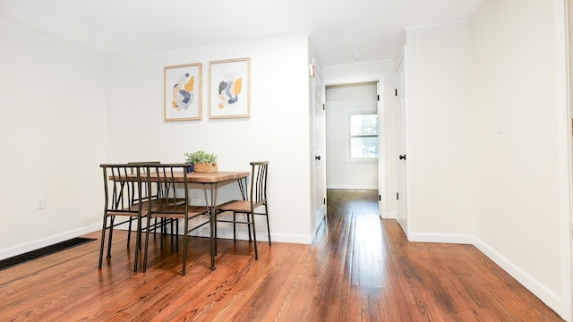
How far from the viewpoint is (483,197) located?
2471 mm

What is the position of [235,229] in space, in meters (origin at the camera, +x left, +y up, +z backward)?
(0.54, -0.72, -2.78)

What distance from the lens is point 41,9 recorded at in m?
2.36

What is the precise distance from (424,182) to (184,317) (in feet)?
8.15

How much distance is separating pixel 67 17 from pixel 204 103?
1.44 m

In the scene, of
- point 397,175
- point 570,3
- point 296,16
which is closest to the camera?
point 570,3

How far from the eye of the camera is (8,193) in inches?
99.7

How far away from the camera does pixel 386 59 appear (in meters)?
3.78

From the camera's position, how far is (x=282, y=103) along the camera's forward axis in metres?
2.87

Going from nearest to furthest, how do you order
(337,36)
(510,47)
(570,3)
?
(570,3)
(510,47)
(337,36)

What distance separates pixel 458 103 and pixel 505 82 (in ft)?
2.03

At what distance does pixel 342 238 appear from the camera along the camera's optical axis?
9.70ft

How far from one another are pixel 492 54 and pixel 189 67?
10.1 ft

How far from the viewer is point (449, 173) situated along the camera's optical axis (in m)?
2.69

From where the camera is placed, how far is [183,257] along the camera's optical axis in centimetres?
222

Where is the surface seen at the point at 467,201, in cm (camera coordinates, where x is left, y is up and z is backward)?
(-182, -41, -265)

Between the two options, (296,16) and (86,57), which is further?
(86,57)

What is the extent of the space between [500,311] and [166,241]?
115 inches

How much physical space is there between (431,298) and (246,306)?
3.81 ft

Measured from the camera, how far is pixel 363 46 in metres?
3.32

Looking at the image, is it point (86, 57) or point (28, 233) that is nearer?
point (28, 233)

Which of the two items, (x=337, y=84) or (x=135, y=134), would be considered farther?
(x=337, y=84)

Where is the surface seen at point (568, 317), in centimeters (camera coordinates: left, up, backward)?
(-153, -85, -142)
